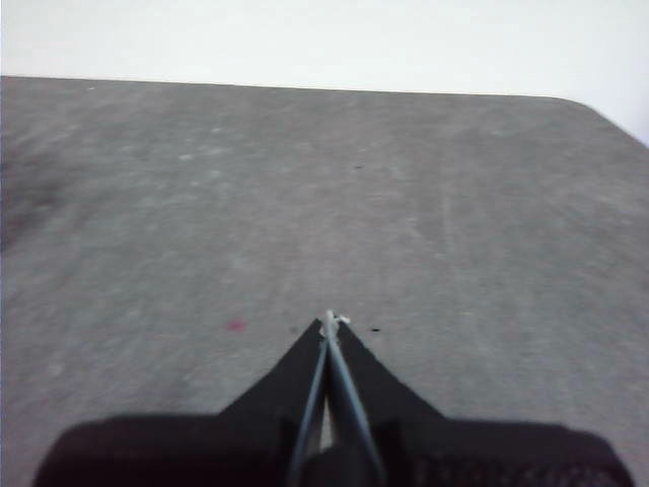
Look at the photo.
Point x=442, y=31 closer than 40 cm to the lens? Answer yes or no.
no
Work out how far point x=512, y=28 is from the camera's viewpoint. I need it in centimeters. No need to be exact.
67 cm
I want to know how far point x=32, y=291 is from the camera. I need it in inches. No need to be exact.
12 in
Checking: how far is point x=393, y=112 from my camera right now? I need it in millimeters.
662 mm
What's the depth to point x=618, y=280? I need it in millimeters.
356 mm
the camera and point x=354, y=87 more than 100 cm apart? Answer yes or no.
no
